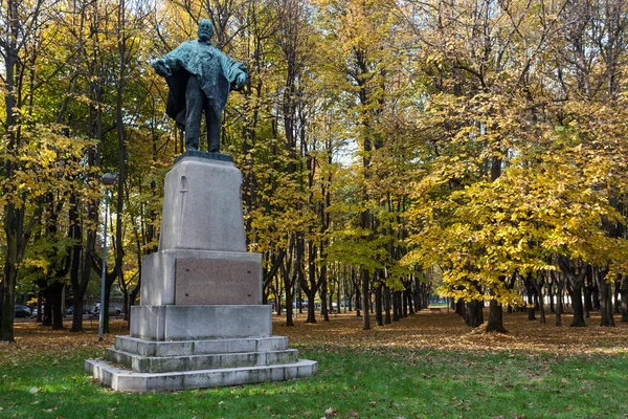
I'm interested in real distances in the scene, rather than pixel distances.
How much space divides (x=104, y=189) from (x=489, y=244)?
1675 centimetres

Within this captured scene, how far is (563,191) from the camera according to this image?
1375 centimetres

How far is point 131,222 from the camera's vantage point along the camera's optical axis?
2766 cm

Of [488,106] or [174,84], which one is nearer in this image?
[174,84]

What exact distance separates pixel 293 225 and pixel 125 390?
13622 millimetres

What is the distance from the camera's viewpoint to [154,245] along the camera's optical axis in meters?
20.1

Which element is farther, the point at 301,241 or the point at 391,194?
the point at 301,241

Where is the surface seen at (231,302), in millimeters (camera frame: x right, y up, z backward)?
(-1469, -1656, -9250)

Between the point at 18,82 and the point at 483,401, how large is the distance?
19590 millimetres

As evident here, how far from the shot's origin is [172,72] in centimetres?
1000

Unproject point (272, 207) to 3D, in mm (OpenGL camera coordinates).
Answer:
(-1942, 74, -24297)

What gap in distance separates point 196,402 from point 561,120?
18.1 m

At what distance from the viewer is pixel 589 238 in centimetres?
1532

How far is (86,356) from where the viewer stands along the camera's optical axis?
12.7 m

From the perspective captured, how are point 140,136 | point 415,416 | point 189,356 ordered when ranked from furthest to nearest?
point 140,136 → point 189,356 → point 415,416

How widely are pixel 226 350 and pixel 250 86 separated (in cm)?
1548

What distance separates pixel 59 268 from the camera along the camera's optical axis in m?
27.3

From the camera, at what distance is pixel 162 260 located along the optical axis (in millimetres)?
8984

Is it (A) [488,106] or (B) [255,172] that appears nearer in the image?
(A) [488,106]

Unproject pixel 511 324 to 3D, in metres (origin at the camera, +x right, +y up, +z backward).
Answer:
(10.85, -6.30, -28.45)

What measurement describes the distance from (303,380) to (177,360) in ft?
6.79

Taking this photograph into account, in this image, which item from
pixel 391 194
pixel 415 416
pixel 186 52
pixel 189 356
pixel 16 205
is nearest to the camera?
pixel 415 416

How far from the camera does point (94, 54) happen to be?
68.1 feet
